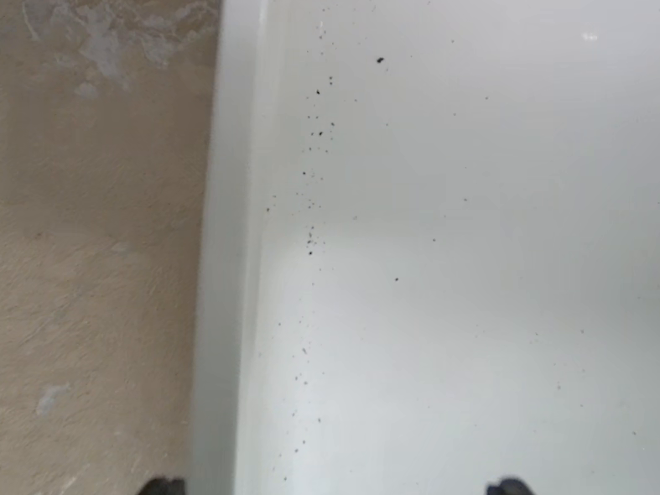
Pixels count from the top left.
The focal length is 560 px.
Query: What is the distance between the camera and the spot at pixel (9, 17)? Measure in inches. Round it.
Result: 7 inches
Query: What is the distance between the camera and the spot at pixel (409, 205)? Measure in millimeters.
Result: 206 millimeters
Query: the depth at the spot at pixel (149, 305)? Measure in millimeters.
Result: 197 millimeters
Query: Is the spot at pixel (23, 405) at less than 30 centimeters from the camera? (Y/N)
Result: Y
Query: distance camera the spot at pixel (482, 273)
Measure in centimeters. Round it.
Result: 21 centimeters
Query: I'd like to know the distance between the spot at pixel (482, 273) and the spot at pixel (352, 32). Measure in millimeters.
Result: 97 millimeters
